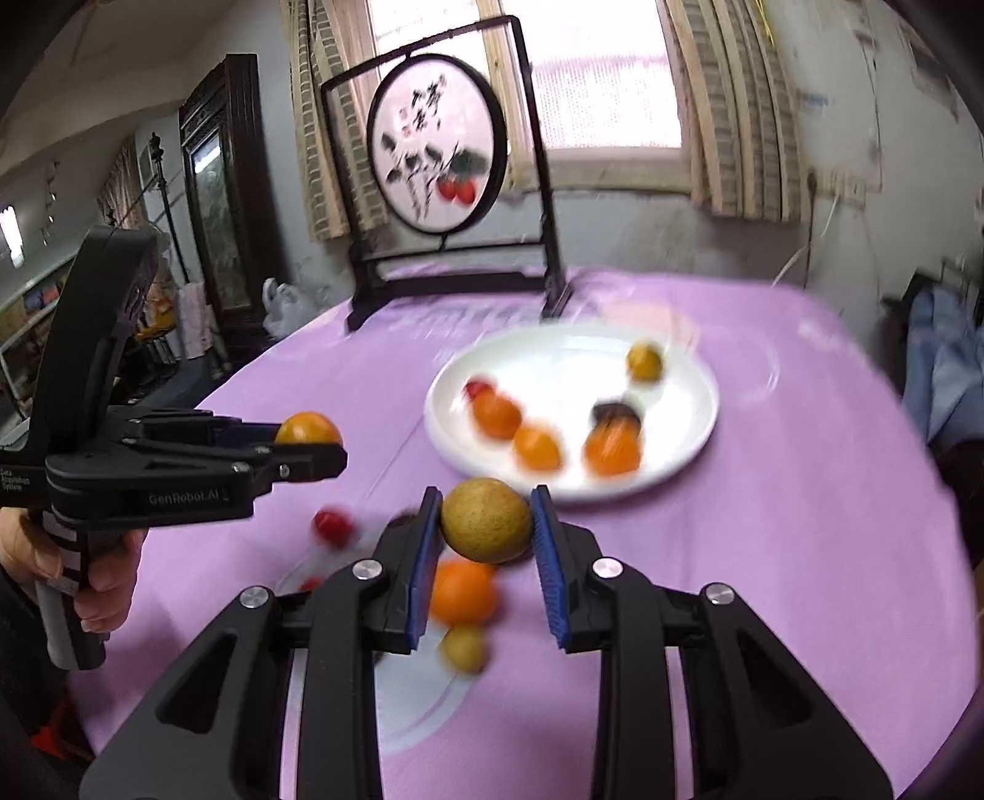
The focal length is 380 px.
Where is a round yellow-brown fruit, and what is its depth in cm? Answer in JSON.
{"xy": [486, 520], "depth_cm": 10.3}
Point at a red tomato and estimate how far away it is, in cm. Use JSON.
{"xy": [332, 524], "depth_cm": 24.1}
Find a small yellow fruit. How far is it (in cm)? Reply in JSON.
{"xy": [464, 647], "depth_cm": 16.3}
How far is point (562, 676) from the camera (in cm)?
15.6
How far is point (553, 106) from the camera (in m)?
0.86
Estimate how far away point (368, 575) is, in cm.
7.2
